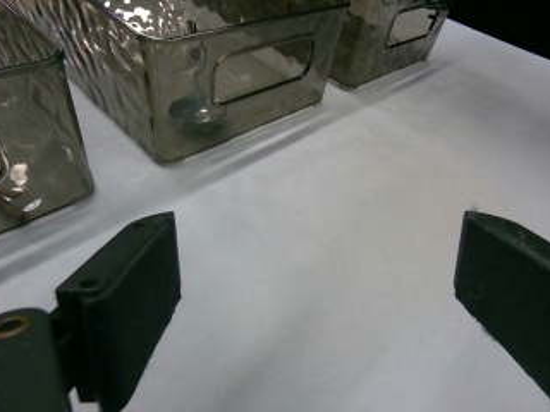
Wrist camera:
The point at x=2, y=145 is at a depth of 15.1 centimetres.
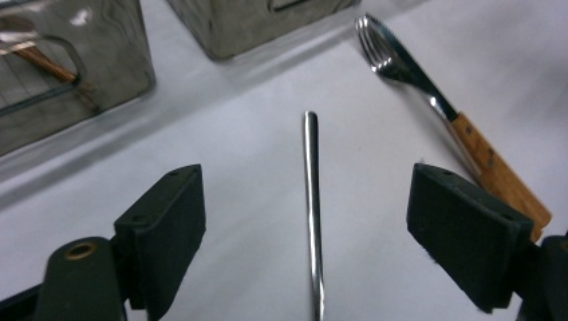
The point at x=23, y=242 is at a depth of 13.1 centimetres.
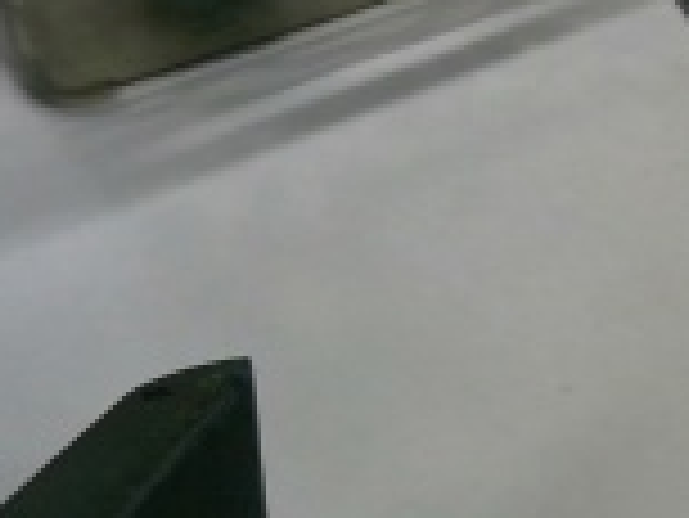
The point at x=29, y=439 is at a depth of 16.1 centimetres.
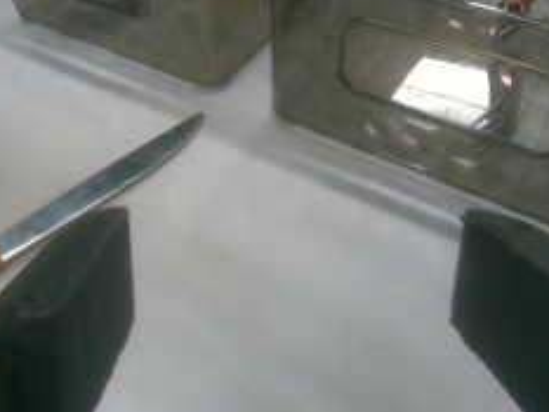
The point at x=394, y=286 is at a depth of 18.5 centimetres.
